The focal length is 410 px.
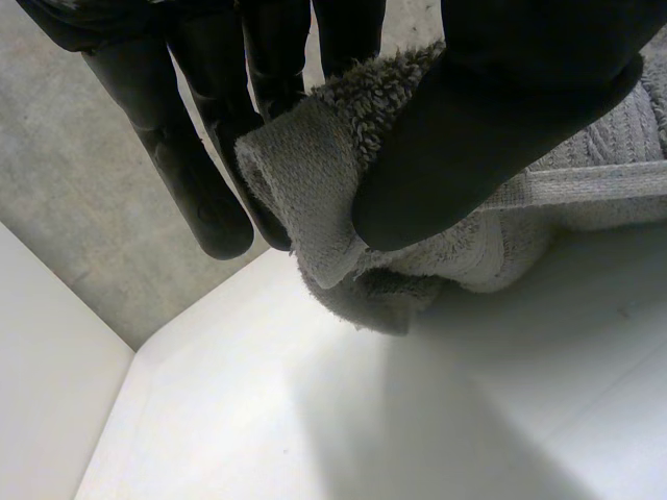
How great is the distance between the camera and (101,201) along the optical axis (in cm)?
59.8

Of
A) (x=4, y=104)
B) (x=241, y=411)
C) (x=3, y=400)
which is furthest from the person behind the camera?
(x=4, y=104)

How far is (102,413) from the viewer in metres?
0.489

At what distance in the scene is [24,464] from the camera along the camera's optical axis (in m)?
0.364

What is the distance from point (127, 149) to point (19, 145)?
13.6 cm

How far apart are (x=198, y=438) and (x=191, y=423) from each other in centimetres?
2.9

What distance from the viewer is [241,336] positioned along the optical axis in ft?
1.406

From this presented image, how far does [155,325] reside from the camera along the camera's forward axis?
660 millimetres

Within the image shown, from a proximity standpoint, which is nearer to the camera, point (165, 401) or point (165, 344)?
point (165, 401)

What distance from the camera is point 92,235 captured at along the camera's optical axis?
0.606m

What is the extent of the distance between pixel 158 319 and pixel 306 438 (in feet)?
1.625

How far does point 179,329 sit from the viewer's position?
589mm

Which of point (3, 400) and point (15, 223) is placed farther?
point (15, 223)

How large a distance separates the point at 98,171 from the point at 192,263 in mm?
188

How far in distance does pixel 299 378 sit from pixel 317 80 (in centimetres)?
49.0

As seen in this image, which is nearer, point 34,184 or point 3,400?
point 3,400

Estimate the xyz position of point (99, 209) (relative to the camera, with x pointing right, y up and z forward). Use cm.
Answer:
(-34.7, 6.4, 60.0)

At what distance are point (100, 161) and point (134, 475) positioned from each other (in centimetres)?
43.8

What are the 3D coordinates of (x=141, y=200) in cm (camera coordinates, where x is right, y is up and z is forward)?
(-29.0, 8.0, 61.1)

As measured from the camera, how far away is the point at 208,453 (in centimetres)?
29.3

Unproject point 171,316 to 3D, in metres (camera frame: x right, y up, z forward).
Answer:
(-0.265, -0.102, 0.663)

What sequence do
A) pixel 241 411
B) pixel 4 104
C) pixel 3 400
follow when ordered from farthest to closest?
1. pixel 4 104
2. pixel 3 400
3. pixel 241 411

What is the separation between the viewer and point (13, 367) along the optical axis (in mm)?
425
